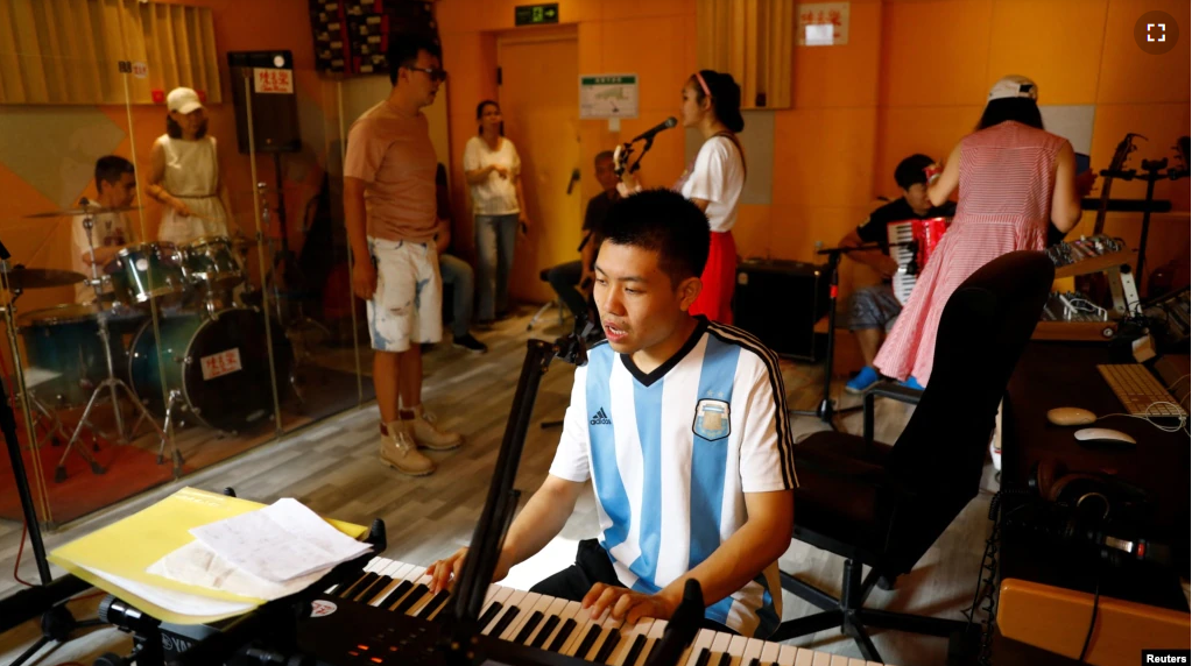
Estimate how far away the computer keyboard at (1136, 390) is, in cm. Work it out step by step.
Edge pixels: (1097, 366), (1185, 414)
Real span ≈ 24.0 cm
Apparent span = sqrt((1185 - 1097)^2 + (414 - 366)^2) = 100 px
Focal length ≈ 870 px
Depth = focal length * real span / apparent span = 870 * 24.0 / 100 = 208.8 cm
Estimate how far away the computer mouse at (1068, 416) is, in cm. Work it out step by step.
Edge pixels: (1046, 416), (1097, 416)
Real span ≈ 11.0 cm
Apparent span = 1097 - 1046 = 51 px
Depth = focal length * real span / apparent span = 870 * 11.0 / 51 = 187.6 cm
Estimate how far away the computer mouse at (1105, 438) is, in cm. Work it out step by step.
Edge pixels: (1073, 434), (1135, 439)
Real span ≈ 12.5 cm
Apparent span = sqrt((1135 - 1073)^2 + (439 - 434)^2) = 62 px
Depth = focal length * real span / apparent span = 870 * 12.5 / 62 = 175.4 cm
